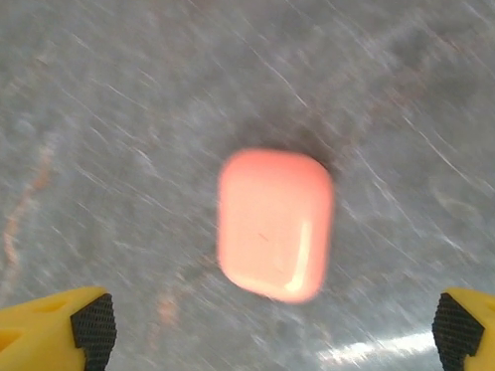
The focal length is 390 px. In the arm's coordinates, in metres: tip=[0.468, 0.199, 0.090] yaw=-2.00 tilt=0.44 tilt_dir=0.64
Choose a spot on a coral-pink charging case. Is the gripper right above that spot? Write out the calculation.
Coral-pink charging case: pixel (275, 224)
Where the gripper would land: (331, 221)
Gap right in the image: about -0.019 m
Gap up in the image: about -0.002 m
Image right, in the arm's axes = (cos(yaw), sin(yaw)) = (cos(-2.00), sin(-2.00)) = (-0.416, -0.909)
Image up, in the arm's axes = (-sin(yaw), cos(yaw)) = (0.909, -0.416)
Move = gap right * image right + gap up * image up = -0.019 * (-0.416, -0.909) + (-0.002) * (0.909, -0.416) = (0.006, 0.018) m
Goal = tip + move = (0.468, 0.199) + (0.006, 0.018) = (0.474, 0.217) m
Distance to move = sqrt(0.006^2 + 0.018^2) = 0.019 m
Lined up (within 0.02 m)? 0.019 < 0.02, so yes
